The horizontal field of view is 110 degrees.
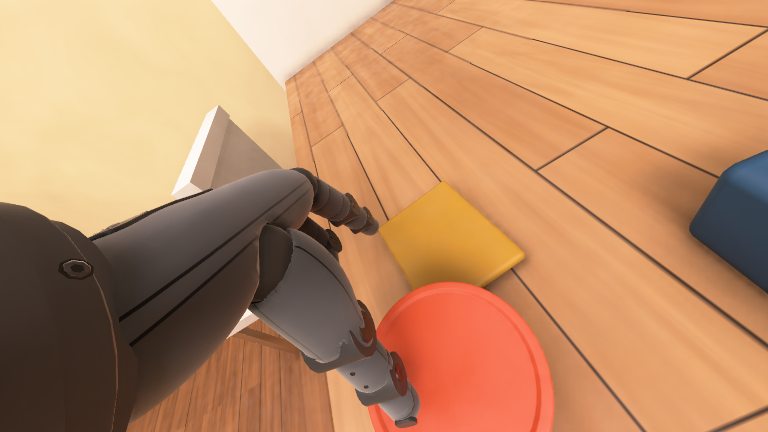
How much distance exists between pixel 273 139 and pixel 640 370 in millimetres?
1572

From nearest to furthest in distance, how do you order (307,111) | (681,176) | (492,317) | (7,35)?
1. (492,317)
2. (681,176)
3. (307,111)
4. (7,35)

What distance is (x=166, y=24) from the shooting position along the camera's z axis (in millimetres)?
1043

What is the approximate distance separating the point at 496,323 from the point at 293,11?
3.339 ft

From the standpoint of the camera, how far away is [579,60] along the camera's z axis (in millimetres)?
337

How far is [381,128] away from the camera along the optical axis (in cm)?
46.5

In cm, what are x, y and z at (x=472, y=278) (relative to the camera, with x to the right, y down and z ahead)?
(7.7, 5.5, 23.5)

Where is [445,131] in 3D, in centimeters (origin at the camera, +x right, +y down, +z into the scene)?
(8.7, -11.9, 38.0)

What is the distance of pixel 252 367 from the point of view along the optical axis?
1.47 meters

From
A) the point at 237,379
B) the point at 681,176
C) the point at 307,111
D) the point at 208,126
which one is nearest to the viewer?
the point at 681,176

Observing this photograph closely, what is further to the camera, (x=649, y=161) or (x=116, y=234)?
(x=649, y=161)

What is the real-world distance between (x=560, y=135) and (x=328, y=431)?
1339 millimetres

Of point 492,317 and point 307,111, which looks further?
point 307,111

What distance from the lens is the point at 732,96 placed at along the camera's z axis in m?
0.23

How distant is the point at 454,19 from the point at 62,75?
4.866ft

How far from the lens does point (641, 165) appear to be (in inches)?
9.14

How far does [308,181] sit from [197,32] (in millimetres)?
1398

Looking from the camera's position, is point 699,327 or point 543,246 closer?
point 699,327

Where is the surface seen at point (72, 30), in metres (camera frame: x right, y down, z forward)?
(-1.134, -0.675, 0.979)

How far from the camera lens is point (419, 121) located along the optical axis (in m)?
0.42

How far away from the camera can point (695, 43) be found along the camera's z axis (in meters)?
0.28

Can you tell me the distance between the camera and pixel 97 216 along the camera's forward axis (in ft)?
4.69
